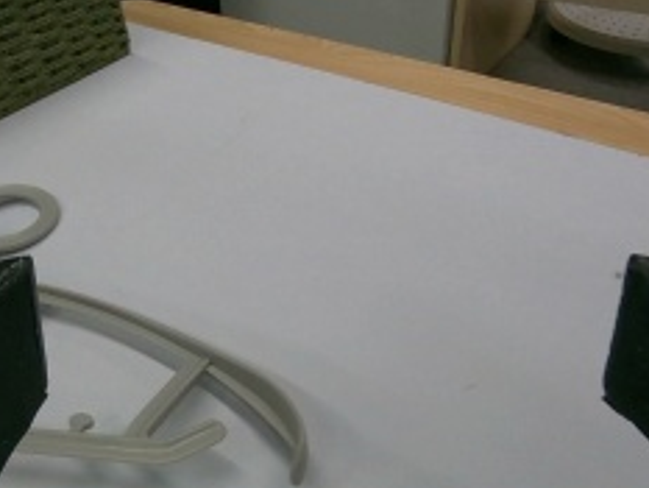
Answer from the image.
Between point (84, 101) and point (143, 157), the one that lies farther from the camera is point (84, 101).
The scene depth at point (508, 336) is two hundred ninety-two millimetres.
The scene depth at point (575, 124) is four hundred sixty-two millimetres.
Point (299, 235) and point (508, 336) sit about one hundred twenty-five millimetres from each other.
Going straight from point (1, 210) to point (84, 101) covers one hundred forty-three millimetres.
